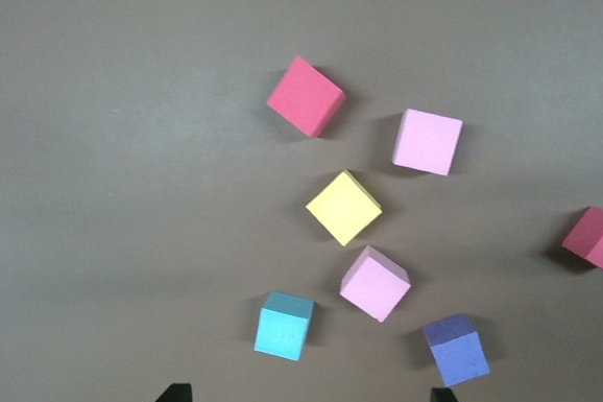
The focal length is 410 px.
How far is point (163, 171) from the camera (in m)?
0.526
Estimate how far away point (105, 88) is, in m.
0.502
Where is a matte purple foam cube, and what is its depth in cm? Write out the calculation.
Pixel: (428, 138)
Opposite edges: (397, 135), (455, 148)
Size in pixels = √((455 − 397)² + (148 − 135)²) = 59 px
Physical size ≈ 6.4 cm
Distance from the camera = focal length × physical size ÷ size in pixels = 410 × 6.4 ÷ 59 = 44.5 cm
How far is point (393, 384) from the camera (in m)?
0.589
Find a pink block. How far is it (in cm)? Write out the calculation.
Pixel: (307, 98)
Opposite edges: (288, 120), (323, 76)
Size in pixels = √((323 − 288)² + (120 − 76)²) = 56 px
Physical size ≈ 5.9 cm
Distance from the camera = focal length × physical size ÷ size in pixels = 410 × 5.9 ÷ 56 = 43.2 cm
